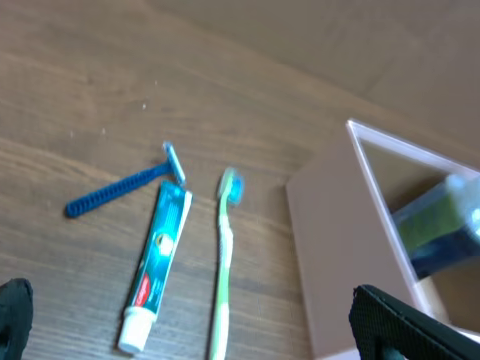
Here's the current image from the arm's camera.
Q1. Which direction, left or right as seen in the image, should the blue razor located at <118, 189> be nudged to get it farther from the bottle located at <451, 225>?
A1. left

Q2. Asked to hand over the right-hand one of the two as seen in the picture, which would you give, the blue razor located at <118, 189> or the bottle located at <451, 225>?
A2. the bottle

